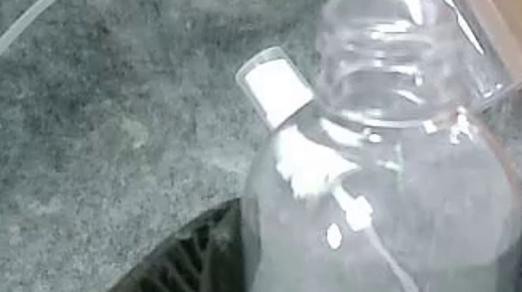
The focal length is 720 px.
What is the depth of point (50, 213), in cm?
20.6
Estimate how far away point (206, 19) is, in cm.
23.2
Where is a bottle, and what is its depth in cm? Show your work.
Location: (382, 203)
Edge pixels: (245, 244), (518, 238)
Span in the image = √((518 − 245)² + (244 − 238)²) = 273 px
Real span ≈ 4.7 cm
Distance = focal length × real span ÷ span in the image = 720 × 4.7 ÷ 273 = 12.4 cm
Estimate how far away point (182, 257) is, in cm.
11.4
